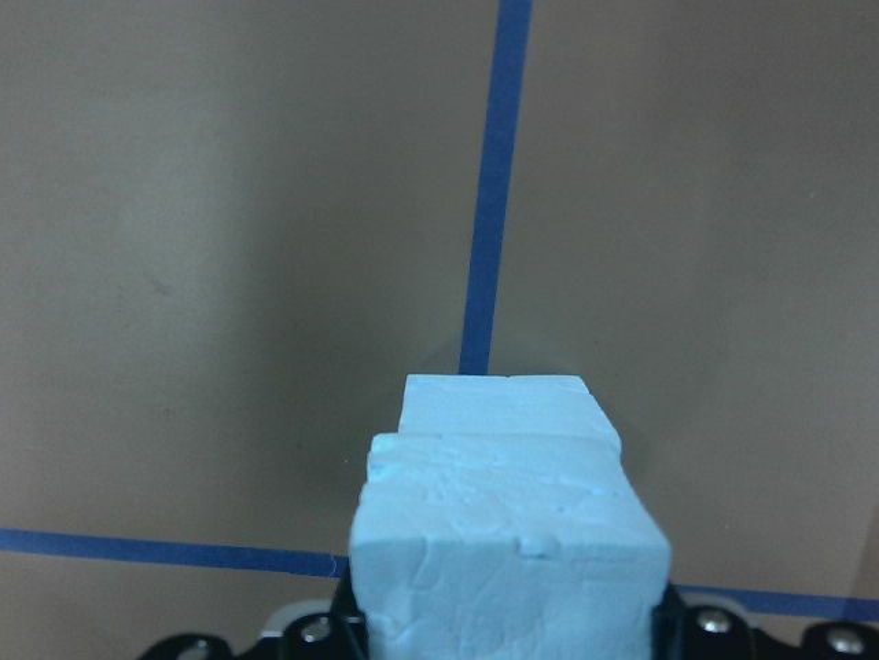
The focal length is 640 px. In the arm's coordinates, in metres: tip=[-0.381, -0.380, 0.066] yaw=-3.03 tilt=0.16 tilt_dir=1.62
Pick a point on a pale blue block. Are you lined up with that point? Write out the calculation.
Pale blue block: at (508, 550)
Where the gripper would land: (492, 560)
Offset right in the image ≈ 0.000 m
Offset up in the image ≈ 0.022 m
Image right, in the arm's axes = (cos(yaw), sin(yaw)) = (cos(-3.03), sin(-3.03)) = (-0.994, -0.111)
Image up, in the arm's axes = (-sin(yaw), cos(yaw)) = (0.111, -0.994)
Move = offset right · image right + offset up · image up = 0.000 · (-0.994, -0.111) + 0.022 · (0.111, -0.994) = (0.002, -0.022) m
New position = tip + move = (-0.381, -0.380) + (0.002, -0.022) = (-0.379, -0.402) m
Distance to move = √(0.002² + (-0.022)²) = 0.022 m
Lined up (within 0.02 m)? 0.022 ≥ 0.02, so no
